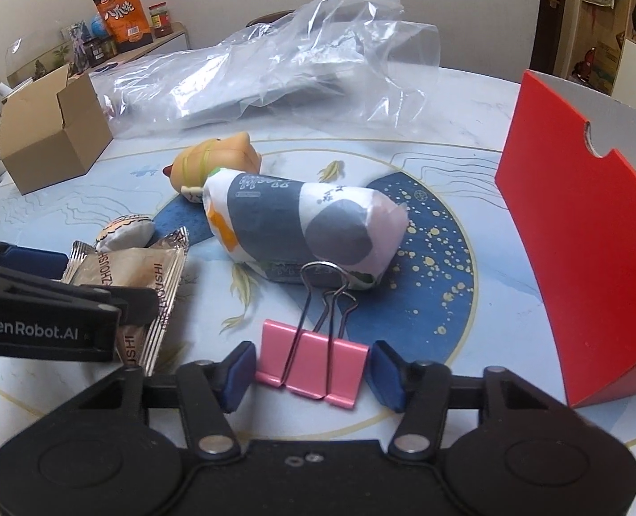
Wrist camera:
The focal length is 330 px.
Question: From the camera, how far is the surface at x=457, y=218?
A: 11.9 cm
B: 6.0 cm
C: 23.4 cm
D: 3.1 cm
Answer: C

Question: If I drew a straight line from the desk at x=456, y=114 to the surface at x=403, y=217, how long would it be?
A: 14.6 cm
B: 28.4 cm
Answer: B

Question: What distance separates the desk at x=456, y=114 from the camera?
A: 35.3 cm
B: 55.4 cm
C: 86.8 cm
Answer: A

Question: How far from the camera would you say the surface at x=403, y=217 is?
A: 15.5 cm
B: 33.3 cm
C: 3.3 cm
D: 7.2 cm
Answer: A

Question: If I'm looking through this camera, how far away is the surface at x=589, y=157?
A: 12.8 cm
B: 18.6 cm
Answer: A

